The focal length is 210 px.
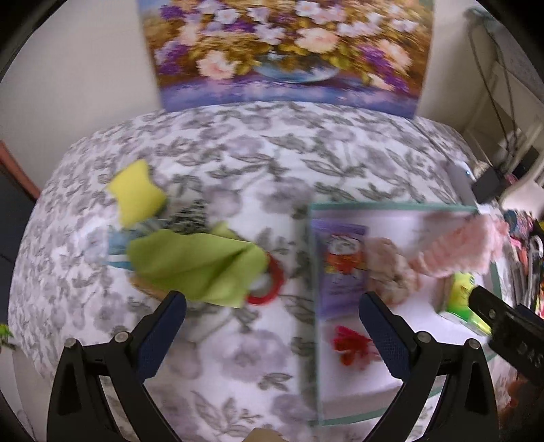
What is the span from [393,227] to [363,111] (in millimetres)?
286

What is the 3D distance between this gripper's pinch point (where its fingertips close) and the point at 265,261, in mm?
85

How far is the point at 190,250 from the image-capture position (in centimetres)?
18.1

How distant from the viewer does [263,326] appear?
20.1 centimetres

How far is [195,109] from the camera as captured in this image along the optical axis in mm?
392

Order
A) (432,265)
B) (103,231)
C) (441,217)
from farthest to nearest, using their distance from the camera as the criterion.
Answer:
(103,231) → (441,217) → (432,265)

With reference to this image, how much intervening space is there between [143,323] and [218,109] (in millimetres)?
439

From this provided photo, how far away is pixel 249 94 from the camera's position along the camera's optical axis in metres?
0.37

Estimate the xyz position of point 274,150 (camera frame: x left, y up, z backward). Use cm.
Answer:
(-0.6, 12.9, -30.6)

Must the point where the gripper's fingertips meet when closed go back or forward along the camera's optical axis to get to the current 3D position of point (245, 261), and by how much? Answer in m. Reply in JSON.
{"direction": "forward", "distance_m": 0.081}

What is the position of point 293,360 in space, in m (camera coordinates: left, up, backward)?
(-0.023, -0.129, -0.183)

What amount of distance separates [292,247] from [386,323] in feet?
0.54

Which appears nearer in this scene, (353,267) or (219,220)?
(353,267)

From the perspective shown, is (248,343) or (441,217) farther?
(441,217)

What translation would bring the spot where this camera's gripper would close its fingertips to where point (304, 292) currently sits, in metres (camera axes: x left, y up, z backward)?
(-0.035, -0.028, -0.084)

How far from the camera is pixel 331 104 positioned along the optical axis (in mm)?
369

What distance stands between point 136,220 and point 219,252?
0.477 ft

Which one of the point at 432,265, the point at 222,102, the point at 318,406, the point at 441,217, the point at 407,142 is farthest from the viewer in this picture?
the point at 222,102

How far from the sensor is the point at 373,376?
16.3cm

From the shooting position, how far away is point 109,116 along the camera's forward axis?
0.43m

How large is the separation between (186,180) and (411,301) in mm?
350

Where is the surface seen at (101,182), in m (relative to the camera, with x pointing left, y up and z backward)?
(0.355, 0.108, -0.321)

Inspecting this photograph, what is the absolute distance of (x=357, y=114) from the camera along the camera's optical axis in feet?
1.16

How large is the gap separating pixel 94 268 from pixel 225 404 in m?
0.27

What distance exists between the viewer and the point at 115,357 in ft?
0.16

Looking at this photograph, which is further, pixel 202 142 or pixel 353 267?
pixel 202 142

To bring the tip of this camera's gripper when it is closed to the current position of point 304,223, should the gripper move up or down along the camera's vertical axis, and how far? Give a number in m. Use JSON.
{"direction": "up", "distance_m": 0.047}
